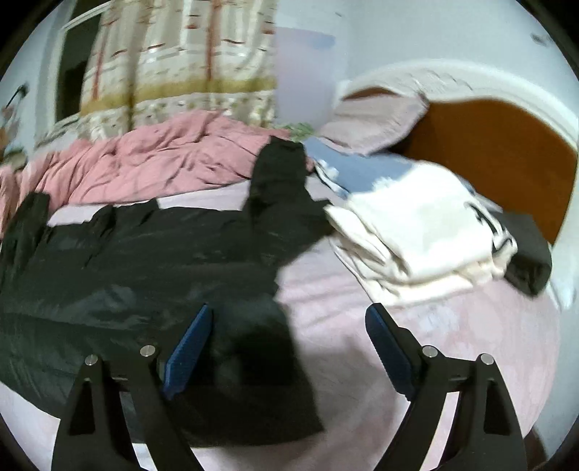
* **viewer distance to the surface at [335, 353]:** 18.0 centimeters
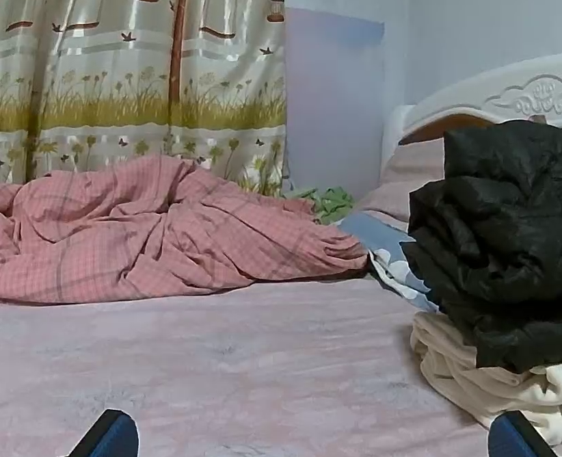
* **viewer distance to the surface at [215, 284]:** 62.2 centimeters
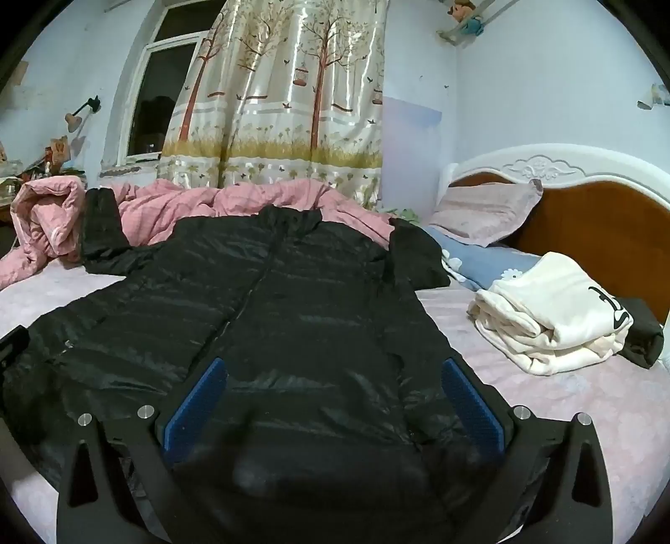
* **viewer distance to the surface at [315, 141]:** 118.6 centimeters
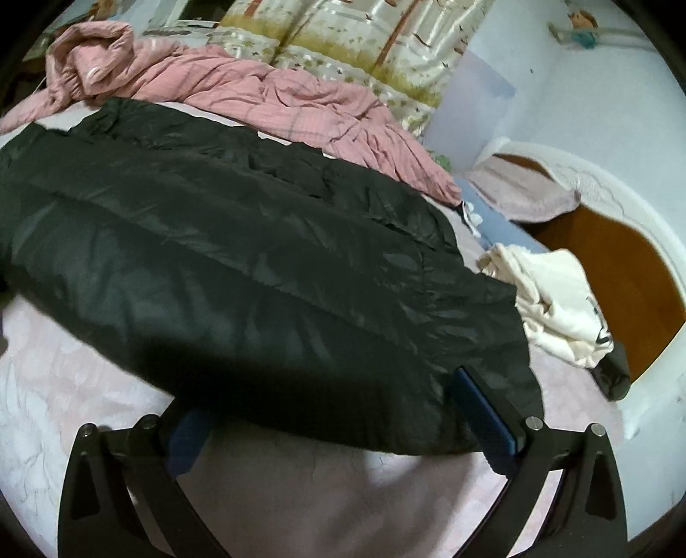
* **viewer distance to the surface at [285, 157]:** 25.4 centimeters
